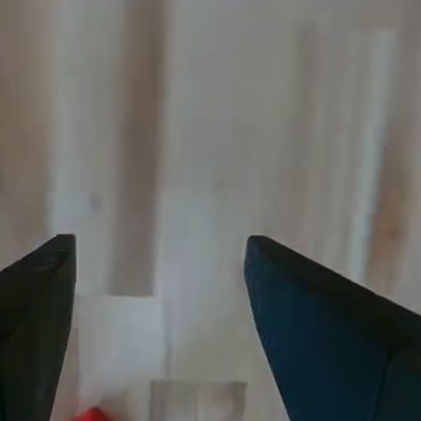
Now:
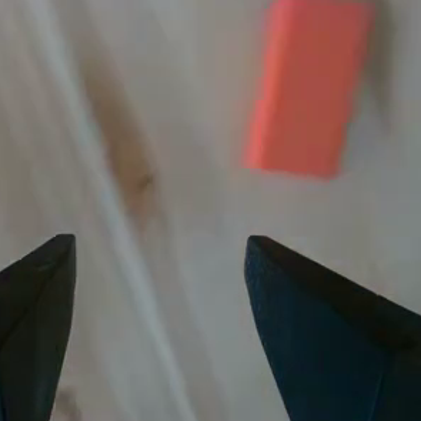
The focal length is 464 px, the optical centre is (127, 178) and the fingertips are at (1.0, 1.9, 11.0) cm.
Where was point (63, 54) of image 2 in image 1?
[380, 111]
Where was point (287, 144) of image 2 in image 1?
out of view
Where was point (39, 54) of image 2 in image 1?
[361, 101]
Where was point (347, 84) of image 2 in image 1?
out of view
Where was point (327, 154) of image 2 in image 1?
out of view
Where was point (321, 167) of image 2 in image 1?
out of view
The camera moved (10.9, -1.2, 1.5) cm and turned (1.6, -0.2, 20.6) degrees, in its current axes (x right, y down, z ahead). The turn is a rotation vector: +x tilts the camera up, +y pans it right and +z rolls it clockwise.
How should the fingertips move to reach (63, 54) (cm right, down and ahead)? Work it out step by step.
Same point in image 1: (380, 111)
Lens distortion: small
Without the rotation = (380, 111) rotated by (-1.6, 0.2, -20.6) degrees = (343, 39)
Disparity in x = 343 − 63 = 280 px
Pixels from centre = 343 − 127 = 216 px
Depth = (focal length × move right − pixels from centre × move ahead) / disparity = (464 × 10.9 − 216 × 1.5) / 280 = (5057.6 − 324) / 280 = 4733.6 / 280 = 16.9 cm
Right of the camera = (x − centre x) × depth / focal length = (63 − 127) × 16.9 / 464 = -2.3 cm
Down from the camera = (y − centre y) × depth / focal length = (54 − 178) × 16.9 / 464 = -4.5 cm
Offset = (right, down, depth) − fingertips = (-2.3, -4.5, 16.9) − (1.0, 1.9, 11.0) = (-3.3, -6.4, 5.9) cm
Between the fingers? no
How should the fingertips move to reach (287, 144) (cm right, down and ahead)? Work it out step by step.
Same point in image 1: out of view, so can't triangulate
Estimated depth ≈ 16.4 cm
Right of the camera = (x − centre x) × depth / focal length = (287 − 127) × 16.4 / 464 = 5.7 cm
Down from the camera = (y − centre y) × depth / focal length = (144 − 178) × 16.4 / 464 = -1.2 cm
Offset = (right, down, depth) − fingertips = (5.7, -1.2, 16.4) − (1.0, 1.9, 11.0) = (4.7, -3.1, 5.4) cm
Between the fingers? no
